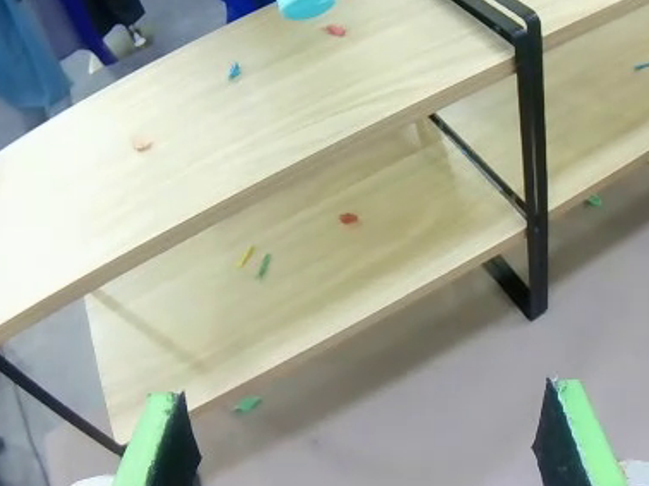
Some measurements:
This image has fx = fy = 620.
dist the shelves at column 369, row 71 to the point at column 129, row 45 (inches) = 123.3
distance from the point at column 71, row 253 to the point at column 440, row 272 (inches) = 11.4
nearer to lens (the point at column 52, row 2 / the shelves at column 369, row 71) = shelves at column 369, row 71
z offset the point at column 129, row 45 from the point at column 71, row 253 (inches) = 110.1
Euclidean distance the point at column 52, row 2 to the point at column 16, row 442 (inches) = 74.6
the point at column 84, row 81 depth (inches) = 110.1
